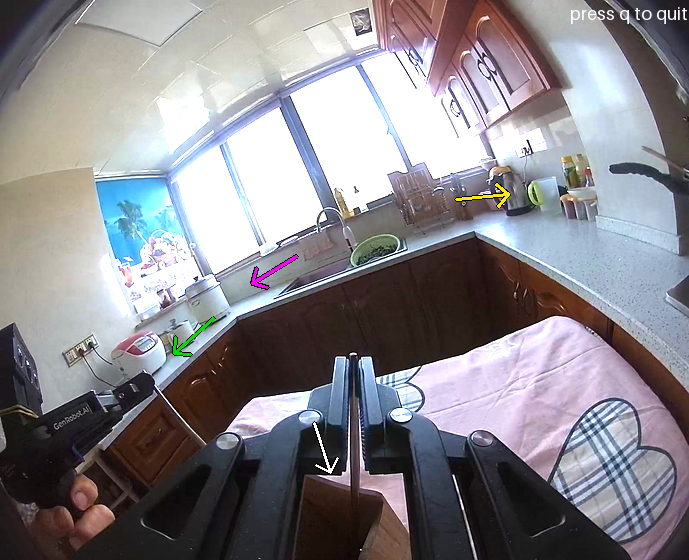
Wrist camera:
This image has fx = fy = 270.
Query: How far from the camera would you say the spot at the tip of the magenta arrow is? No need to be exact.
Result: Maybe 1822 mm.
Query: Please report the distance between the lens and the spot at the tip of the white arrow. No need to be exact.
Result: I'd say 65 mm.
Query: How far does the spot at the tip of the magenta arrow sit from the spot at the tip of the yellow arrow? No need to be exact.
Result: About 1689 mm apart.
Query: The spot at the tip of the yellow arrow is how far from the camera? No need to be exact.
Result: Maybe 989 mm.
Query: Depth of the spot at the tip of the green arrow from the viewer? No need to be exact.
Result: It's 1121 mm away.
